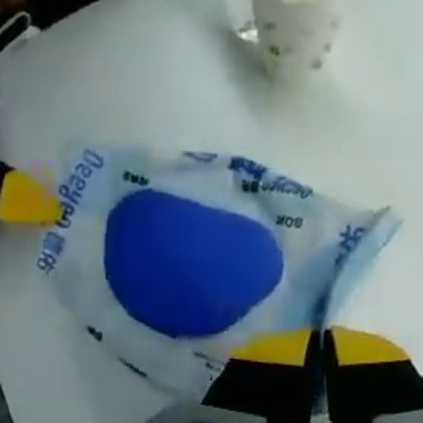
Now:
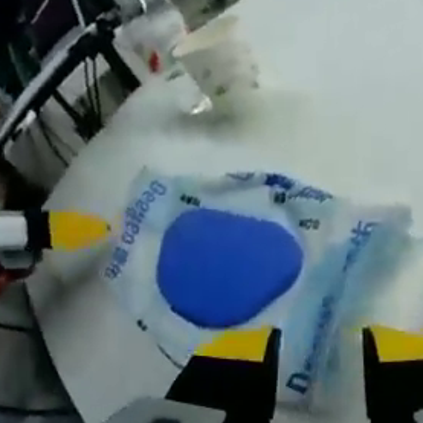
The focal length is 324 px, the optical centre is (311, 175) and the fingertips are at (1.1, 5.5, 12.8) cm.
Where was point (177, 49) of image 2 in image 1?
out of view
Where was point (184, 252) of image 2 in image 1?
[135, 244]
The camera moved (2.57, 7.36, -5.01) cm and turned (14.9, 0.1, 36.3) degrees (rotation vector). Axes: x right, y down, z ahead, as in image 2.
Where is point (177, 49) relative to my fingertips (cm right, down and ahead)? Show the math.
Same point in image 1: out of view, so can't triangulate
Depth ≈ 27.3 cm
Right of the camera ≈ -12.8 cm
Down from the camera ≈ -12.0 cm
Offset = (right, down, depth) - fingertips = (-12.8, -12.0, 27.3) - (1.1, 5.5, 12.8) = (-13.9, -17.5, 14.5) cm
Between the fingers? no
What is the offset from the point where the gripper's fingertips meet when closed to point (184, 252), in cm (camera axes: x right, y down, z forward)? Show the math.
Same point in image 1: (135, 244)
Lens distortion: noticeable, but triangulation still works here
Corrected for the turn = (135, 244) rotated by (-14.9, -0.1, -36.3) degrees = (223, 444)
Disparity in y = 444 - 252 = 192 px
Pixels from centre = 444 - 175 = 269 px
Depth = (focal length * move down - pixels from centre * move ahead) / disparity = (324 * 7.36 - 269 * (-5.01)) / 192 = (2384.64 - (-1347.69)) / 192 = 3732.33 / 192 = 19.4 cm
Right of the camera ≈ -8.3 cm
Down from the camera ≈ 5.0 cm
Offset = (right, down, depth) - fingertips = (-8.3, 5.0, 19.4) - (1.1, 5.5, 12.8) = (-9.4, -0.5, 6.6) cm
Between the fingers? no
